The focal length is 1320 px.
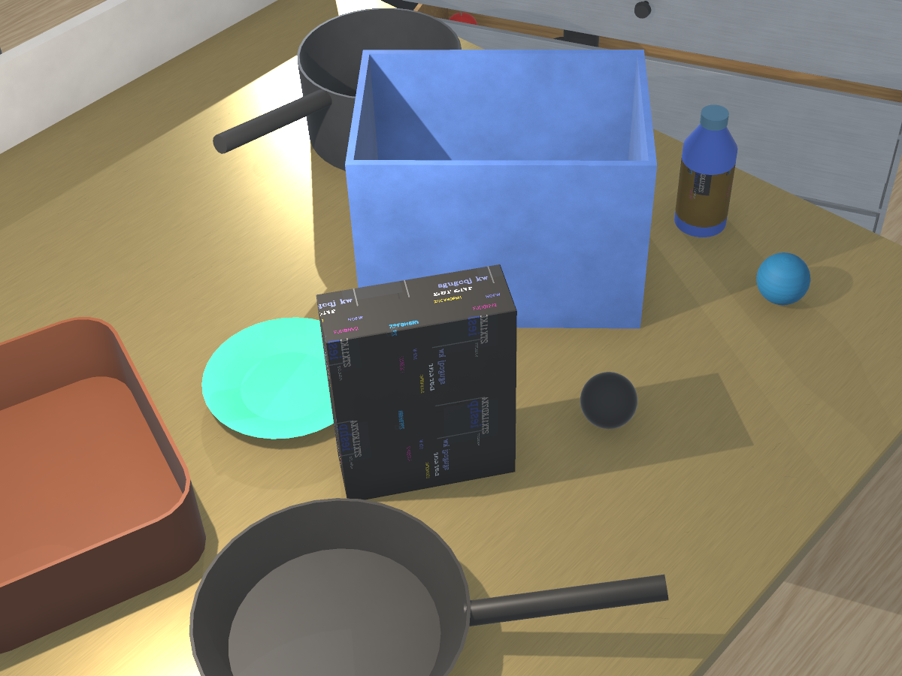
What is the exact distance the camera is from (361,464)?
122.9cm

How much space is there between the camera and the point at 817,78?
2.362 meters

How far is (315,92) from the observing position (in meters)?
1.545

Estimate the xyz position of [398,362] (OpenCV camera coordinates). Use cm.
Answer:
(-4.6, 2.1, 114.4)

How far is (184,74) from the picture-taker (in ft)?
5.862

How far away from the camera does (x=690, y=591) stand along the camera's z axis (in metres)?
1.185

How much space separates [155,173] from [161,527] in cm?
61.7

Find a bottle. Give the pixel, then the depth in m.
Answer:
[706, 175], 1.459 m

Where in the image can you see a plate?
(270, 380)

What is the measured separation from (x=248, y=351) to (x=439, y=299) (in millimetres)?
330

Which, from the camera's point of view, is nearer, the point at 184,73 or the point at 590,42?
the point at 184,73

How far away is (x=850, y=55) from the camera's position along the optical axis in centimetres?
210.0

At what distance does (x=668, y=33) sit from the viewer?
2.193 meters

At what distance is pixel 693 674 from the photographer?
112.8cm

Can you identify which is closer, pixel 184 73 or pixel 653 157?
pixel 653 157

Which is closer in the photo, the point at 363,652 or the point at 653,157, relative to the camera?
the point at 363,652

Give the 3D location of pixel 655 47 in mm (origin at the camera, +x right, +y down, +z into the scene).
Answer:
(378, -536, 2441)

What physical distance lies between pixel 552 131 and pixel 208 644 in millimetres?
683

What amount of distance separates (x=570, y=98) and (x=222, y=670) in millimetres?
711
